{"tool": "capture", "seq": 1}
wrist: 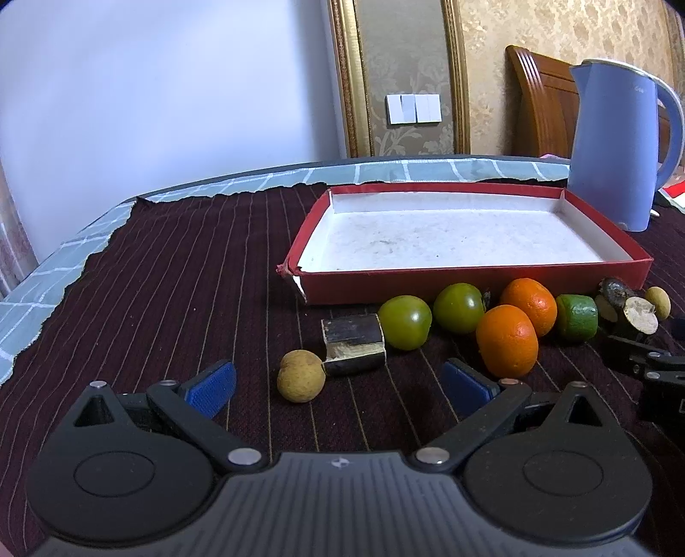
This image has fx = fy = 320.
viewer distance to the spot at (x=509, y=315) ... 159 millimeters
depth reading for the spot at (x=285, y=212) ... 423 millimeters
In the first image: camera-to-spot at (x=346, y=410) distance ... 166 millimeters
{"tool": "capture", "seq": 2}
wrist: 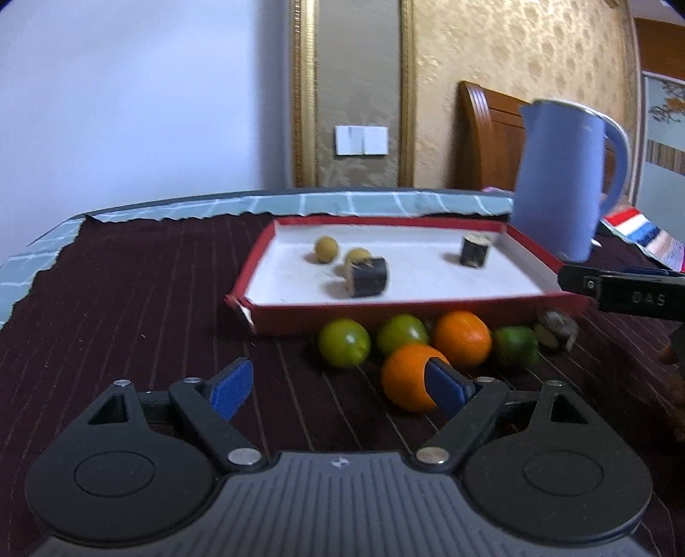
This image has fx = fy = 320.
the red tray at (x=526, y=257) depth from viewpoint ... 355 millimeters
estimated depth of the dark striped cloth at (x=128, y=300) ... 286 millimeters
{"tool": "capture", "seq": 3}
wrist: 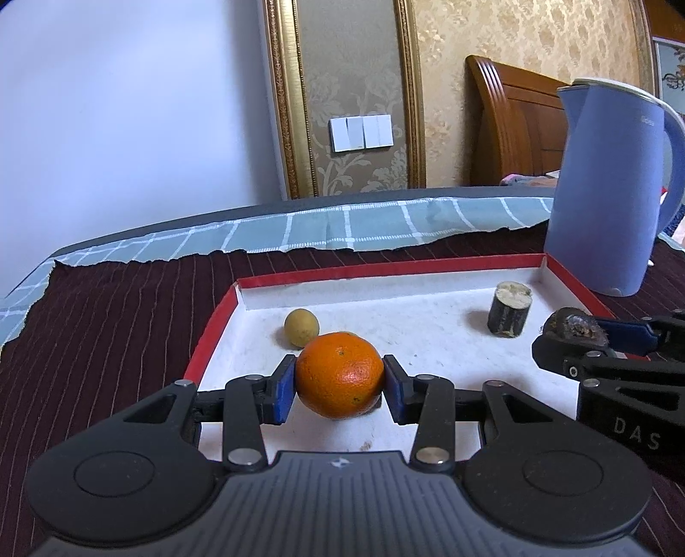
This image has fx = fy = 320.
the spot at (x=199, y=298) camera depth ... 329 millimeters
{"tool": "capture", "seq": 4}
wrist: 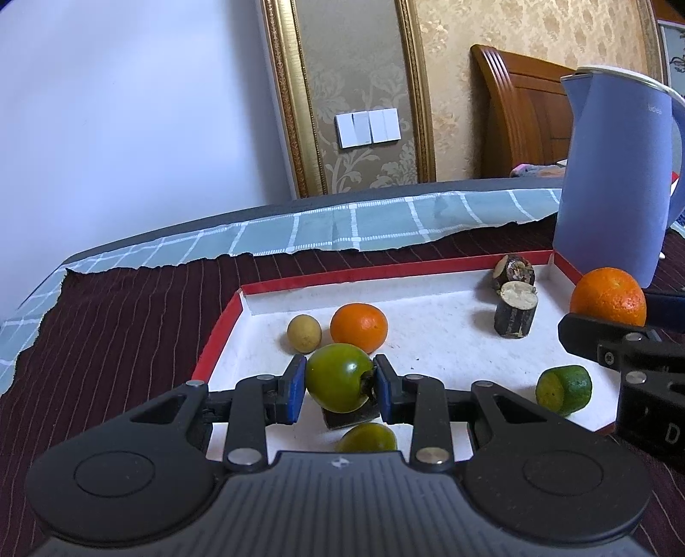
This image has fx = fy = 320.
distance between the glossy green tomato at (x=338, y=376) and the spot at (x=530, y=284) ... 214 millimeters
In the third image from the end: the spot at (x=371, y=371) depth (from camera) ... 213 millimeters
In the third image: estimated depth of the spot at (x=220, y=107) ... 712 millimeters
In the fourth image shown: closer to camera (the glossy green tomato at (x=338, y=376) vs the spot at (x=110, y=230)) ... The glossy green tomato at (x=338, y=376)
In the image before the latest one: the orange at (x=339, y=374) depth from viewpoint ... 129 millimeters
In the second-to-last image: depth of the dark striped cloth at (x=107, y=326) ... 298 millimeters
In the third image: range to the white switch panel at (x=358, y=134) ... 776 millimeters
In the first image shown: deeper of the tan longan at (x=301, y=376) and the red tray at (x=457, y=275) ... The red tray
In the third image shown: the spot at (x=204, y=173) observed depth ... 785 millimeters
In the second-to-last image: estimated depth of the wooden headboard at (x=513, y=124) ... 856 millimeters
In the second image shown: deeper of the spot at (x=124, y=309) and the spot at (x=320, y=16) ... The spot at (x=320, y=16)
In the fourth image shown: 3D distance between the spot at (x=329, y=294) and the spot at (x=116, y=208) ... 810 millimeters
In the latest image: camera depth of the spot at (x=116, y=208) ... 743 millimeters
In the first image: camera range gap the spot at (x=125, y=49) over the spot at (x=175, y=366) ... 413 millimeters
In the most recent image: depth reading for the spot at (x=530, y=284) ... 254 millimeters
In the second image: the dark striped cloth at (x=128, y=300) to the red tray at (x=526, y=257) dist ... 468 millimeters
